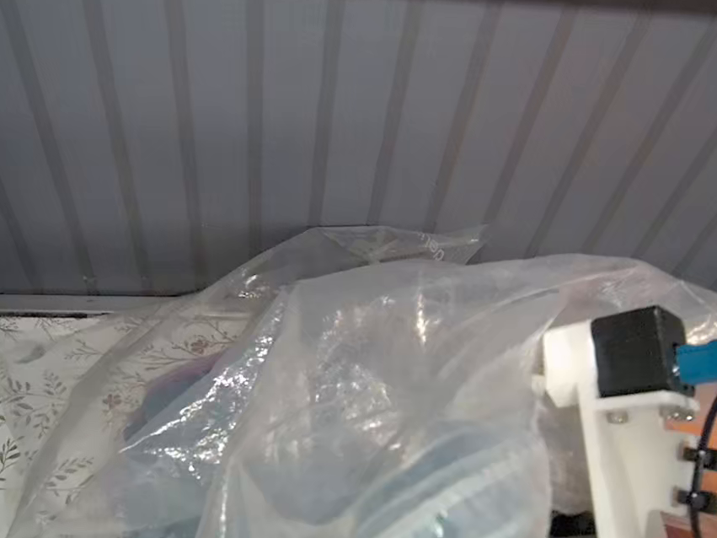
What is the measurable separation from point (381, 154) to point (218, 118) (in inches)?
5.53

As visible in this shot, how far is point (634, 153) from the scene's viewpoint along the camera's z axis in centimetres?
54.1

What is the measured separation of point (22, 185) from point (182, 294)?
17.9cm

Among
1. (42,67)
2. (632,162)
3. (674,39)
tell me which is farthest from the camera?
(632,162)

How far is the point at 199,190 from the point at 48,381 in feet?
0.690

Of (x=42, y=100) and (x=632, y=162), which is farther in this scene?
(x=632, y=162)

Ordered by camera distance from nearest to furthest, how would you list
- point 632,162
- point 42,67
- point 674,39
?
point 42,67 → point 674,39 → point 632,162

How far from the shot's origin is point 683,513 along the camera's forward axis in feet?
0.697

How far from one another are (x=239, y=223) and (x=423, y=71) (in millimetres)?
205

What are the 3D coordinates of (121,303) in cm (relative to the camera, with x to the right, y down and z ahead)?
(-24.0, 3.4, 55.2)

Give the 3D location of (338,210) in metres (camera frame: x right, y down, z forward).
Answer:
(-0.021, -0.049, 0.544)

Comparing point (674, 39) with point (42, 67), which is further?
point (674, 39)

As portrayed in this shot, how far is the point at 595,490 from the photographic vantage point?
0.214 m

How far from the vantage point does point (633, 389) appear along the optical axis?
22.3cm

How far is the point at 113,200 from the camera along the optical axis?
50.6 centimetres

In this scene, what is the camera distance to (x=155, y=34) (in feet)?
1.380

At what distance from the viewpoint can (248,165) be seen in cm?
50.2

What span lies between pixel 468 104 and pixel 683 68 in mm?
166

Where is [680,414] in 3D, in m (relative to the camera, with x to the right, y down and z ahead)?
(0.119, 0.052, 0.219)

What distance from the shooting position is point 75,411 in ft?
1.451

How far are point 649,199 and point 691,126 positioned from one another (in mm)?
72

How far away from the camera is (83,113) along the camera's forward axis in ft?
1.474
